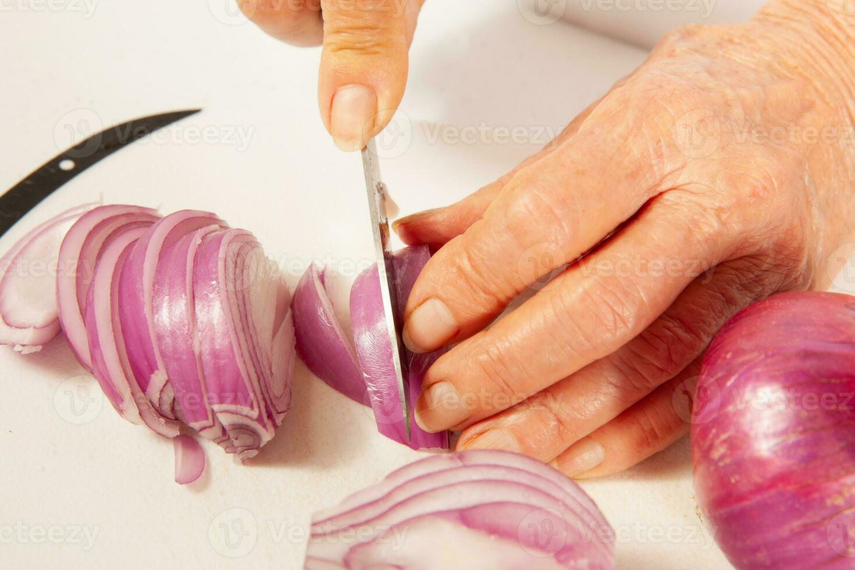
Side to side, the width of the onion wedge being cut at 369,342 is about 41 millimeters.
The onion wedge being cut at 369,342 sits 217 millimeters from the camera.
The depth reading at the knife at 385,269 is 207 millimeters.
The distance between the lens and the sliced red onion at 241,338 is 213 millimeters.
